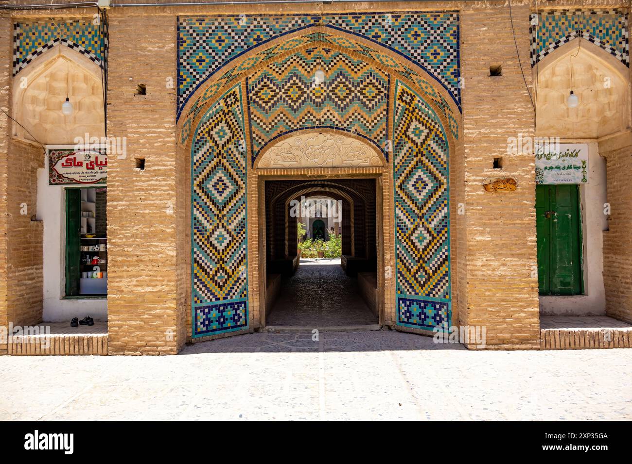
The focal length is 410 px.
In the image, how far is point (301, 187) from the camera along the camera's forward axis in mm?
11031

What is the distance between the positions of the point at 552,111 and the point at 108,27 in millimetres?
5045

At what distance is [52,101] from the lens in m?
4.73

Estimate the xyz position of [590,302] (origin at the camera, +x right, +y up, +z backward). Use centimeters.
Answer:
(340, -87, -507)

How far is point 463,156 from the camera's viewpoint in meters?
4.18

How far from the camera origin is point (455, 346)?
170 inches

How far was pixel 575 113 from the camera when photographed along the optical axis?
16.0 ft

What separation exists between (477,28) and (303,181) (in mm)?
6177

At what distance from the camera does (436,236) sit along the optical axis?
4.66m

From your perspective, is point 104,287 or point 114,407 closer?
point 114,407

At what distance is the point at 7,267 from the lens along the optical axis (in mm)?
4238

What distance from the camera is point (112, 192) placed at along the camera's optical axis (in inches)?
164

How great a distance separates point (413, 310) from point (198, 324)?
249 cm

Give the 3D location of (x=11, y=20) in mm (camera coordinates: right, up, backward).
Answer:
(-3172, 2214, -4273)

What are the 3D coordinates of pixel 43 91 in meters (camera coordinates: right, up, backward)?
(-3.06, 1.57, -4.59)

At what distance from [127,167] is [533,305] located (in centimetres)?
434

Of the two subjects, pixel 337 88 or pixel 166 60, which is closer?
pixel 166 60

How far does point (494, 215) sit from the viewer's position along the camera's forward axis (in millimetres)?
4133

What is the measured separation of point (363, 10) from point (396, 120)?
52.1 inches

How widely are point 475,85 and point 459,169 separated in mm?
858
